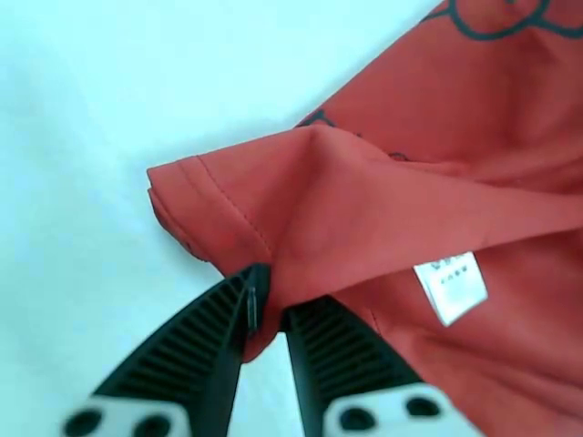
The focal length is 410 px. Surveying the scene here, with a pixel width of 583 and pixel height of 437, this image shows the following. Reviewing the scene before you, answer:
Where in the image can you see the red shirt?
(383, 201)

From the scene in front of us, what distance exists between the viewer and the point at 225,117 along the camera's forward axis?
161 millimetres

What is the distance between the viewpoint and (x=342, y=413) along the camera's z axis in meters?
0.075

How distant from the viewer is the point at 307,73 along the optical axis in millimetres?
156

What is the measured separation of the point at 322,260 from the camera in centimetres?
13.3

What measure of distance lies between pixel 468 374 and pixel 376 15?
0.481ft

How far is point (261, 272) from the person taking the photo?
13.0cm

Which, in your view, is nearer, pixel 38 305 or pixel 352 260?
pixel 352 260

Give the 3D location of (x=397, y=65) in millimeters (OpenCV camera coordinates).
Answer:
(44, -56, 157)

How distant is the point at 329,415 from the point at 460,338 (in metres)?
0.113

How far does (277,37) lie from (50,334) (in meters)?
0.163

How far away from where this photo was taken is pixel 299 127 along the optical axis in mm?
156

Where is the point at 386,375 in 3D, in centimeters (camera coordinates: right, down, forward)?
(2.2, 3.4, 8.7)

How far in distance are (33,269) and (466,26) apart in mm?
202

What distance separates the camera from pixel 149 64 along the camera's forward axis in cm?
15.4

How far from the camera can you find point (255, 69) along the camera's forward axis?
0.156 meters
